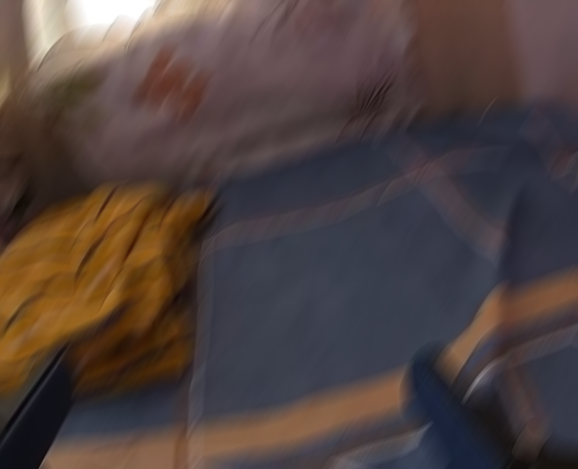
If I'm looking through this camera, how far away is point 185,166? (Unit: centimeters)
About 48 cm.

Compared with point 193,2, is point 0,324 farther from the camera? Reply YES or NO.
NO.

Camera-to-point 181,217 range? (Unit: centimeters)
About 37 cm.

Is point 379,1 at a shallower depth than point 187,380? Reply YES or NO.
NO.

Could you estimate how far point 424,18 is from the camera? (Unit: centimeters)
About 45 cm.

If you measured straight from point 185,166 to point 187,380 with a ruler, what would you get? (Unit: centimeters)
About 31 cm.

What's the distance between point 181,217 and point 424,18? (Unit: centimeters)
About 40 cm.

